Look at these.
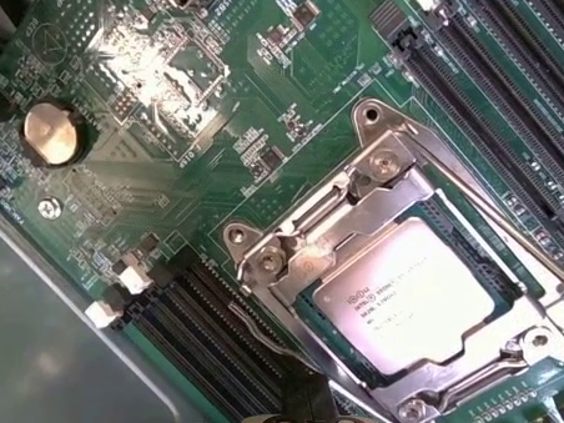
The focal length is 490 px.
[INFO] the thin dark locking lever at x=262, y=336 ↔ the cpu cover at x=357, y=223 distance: 0.05 m
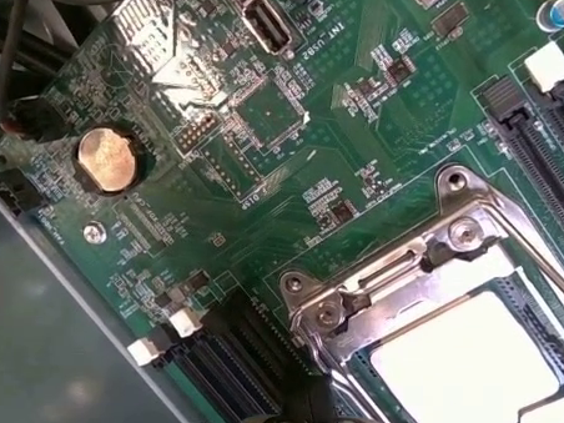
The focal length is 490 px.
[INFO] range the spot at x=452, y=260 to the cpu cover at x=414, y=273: 0.01 m
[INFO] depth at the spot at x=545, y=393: 0.14 m
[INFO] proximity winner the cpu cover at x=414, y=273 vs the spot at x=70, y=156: The cpu cover at x=414, y=273
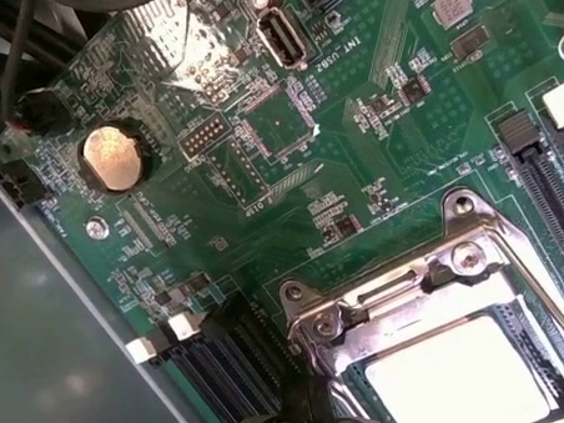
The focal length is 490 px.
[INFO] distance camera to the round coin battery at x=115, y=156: 0.15 m
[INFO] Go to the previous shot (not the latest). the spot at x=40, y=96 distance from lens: 0.15 m
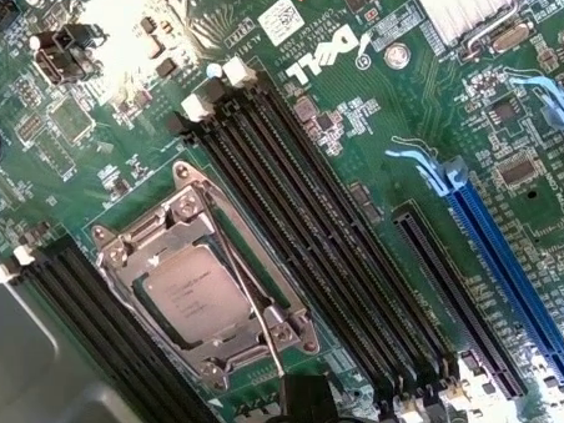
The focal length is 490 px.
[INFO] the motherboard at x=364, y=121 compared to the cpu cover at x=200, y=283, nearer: The motherboard
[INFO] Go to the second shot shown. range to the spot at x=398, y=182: 0.14 m
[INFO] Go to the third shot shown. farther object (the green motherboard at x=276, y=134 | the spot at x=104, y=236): The spot at x=104, y=236
